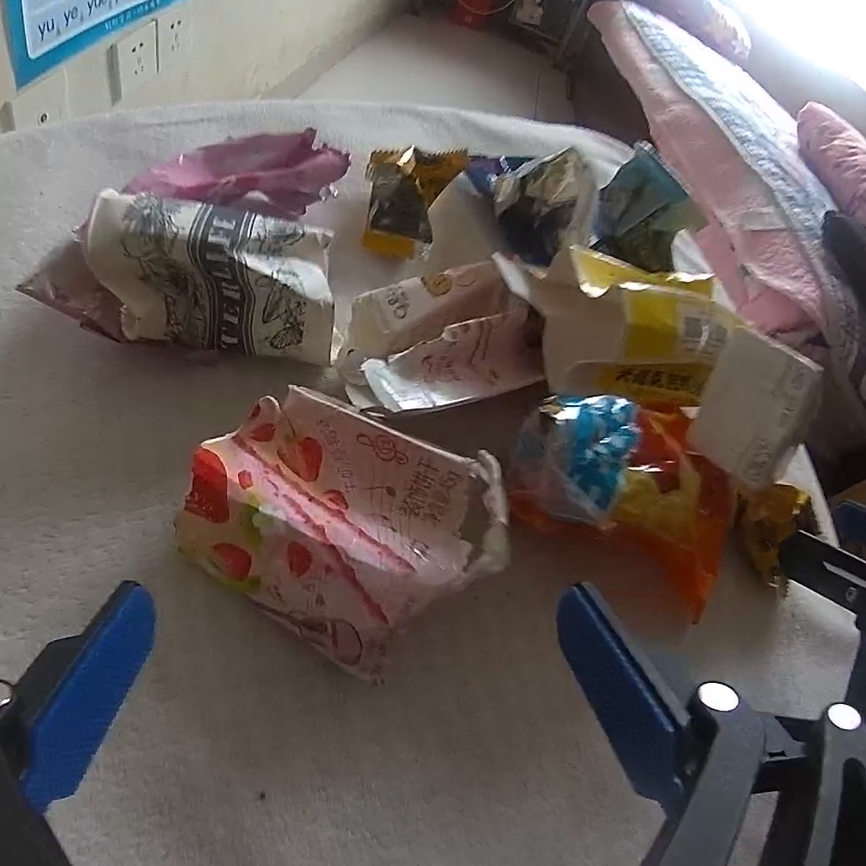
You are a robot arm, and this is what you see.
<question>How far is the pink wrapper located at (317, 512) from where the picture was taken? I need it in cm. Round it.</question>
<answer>14 cm</answer>
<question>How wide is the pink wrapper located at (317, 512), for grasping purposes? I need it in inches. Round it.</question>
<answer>3 in</answer>
